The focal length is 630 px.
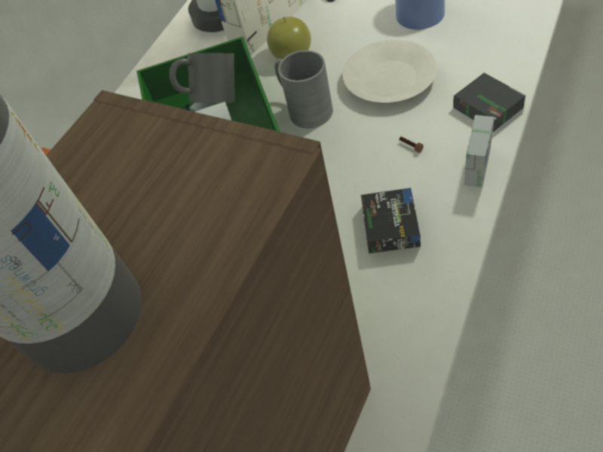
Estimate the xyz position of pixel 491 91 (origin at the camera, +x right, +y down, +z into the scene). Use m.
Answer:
(0.305, -0.215, 1.001)

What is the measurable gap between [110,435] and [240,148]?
0.207 m

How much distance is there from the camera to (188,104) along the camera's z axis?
113.7 cm

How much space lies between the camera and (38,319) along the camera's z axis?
0.310m

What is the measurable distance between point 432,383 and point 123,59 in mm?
2165

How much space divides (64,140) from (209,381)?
230 millimetres

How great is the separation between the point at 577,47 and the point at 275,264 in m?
2.084

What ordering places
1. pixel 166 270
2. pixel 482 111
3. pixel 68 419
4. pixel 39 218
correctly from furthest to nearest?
1. pixel 482 111
2. pixel 166 270
3. pixel 68 419
4. pixel 39 218

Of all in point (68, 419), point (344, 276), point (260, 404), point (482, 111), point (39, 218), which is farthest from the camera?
point (482, 111)

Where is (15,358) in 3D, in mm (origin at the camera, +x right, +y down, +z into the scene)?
(-169, 78, 370)

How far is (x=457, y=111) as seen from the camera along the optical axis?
102.7 centimetres

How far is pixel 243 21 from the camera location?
3.759 ft

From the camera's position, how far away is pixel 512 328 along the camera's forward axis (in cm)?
158.7

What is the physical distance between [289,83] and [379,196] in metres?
0.240

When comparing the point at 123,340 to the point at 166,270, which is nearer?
the point at 123,340

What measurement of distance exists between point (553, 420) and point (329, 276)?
45.33 inches

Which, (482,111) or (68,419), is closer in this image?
(68,419)

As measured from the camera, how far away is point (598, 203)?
176.1 centimetres

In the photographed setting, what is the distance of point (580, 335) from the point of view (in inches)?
60.89

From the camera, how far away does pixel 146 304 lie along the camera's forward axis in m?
0.377

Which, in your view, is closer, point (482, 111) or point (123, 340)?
point (123, 340)

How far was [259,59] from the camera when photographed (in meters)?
1.192

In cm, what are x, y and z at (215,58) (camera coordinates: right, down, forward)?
(-13.9, -27.1, 101.1)
